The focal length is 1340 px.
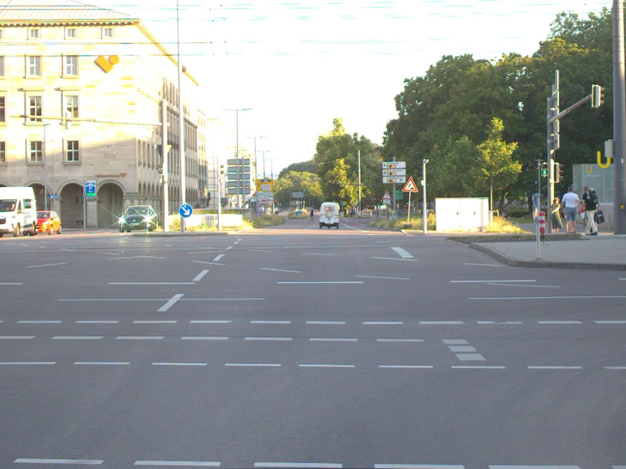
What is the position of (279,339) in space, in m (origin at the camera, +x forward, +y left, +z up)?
(14.62, 0.36, -1.14)

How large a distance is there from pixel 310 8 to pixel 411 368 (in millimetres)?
24766

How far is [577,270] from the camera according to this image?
82.4 ft

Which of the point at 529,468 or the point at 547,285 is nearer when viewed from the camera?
the point at 529,468

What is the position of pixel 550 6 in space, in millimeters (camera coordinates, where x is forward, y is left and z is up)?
(36446, -6455, 6181)

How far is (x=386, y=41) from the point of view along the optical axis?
118 ft

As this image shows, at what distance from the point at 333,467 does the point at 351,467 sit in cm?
11

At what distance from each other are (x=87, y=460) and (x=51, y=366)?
4.33 meters

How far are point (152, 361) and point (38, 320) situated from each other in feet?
14.4

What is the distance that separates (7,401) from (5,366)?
217cm

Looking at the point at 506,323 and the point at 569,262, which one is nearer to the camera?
the point at 506,323

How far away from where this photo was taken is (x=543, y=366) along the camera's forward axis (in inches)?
494

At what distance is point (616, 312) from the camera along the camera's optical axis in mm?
17533

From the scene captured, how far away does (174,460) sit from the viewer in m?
8.02

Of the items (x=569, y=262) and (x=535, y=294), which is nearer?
(x=535, y=294)

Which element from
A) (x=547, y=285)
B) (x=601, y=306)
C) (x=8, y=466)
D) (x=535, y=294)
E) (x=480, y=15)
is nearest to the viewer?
(x=8, y=466)

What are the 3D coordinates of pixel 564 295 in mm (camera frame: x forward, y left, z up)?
(20159, -3779, -910)

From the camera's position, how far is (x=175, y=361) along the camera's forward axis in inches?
496

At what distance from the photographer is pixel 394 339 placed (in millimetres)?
14817

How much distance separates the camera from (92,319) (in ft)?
54.7

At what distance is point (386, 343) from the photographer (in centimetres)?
1439

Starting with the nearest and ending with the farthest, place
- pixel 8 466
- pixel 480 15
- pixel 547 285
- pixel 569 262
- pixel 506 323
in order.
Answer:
pixel 8 466 → pixel 506 323 → pixel 547 285 → pixel 569 262 → pixel 480 15

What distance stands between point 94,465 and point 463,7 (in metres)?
30.0
